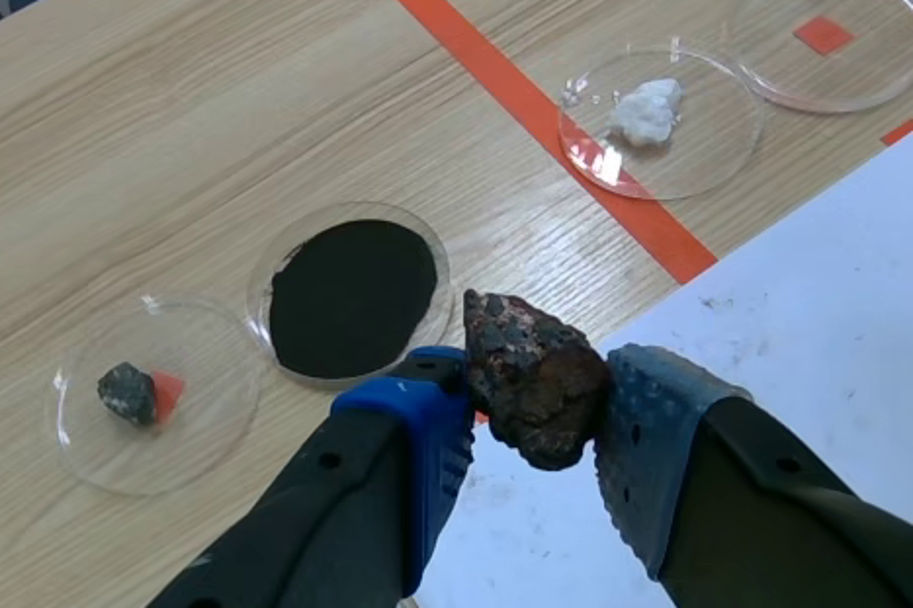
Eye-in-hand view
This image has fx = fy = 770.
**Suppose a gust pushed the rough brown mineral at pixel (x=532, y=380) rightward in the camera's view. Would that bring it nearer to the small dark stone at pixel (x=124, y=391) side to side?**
no

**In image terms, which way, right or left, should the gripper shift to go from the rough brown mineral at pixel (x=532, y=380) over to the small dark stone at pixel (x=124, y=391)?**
left

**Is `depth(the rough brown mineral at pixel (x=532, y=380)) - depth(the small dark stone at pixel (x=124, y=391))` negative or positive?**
negative

